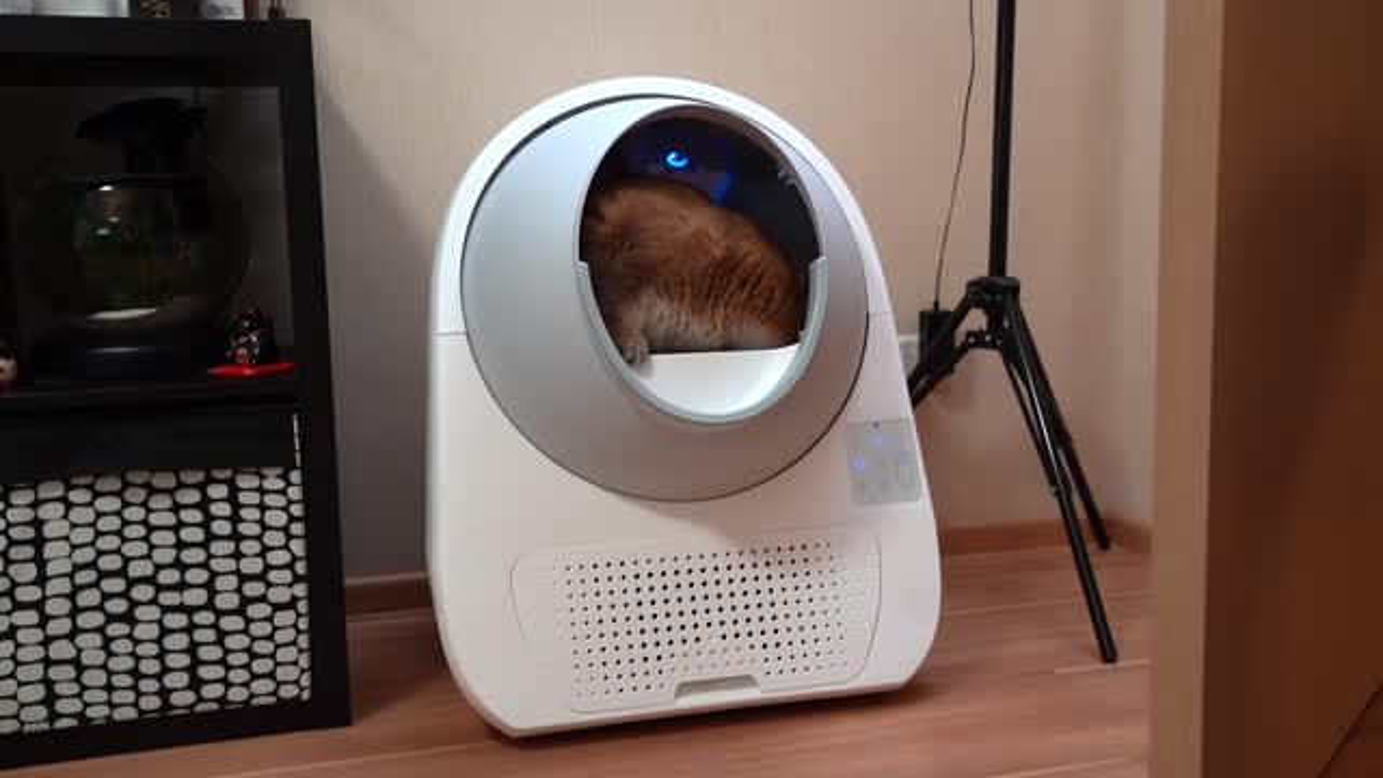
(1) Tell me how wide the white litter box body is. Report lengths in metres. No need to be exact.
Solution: 0.5
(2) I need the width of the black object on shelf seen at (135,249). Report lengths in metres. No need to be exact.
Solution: 0.2
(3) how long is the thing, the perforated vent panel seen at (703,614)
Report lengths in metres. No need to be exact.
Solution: 0.4
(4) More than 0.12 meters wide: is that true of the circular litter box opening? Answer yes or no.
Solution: Yes
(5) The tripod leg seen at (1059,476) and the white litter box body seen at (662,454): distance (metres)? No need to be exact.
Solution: 0.5
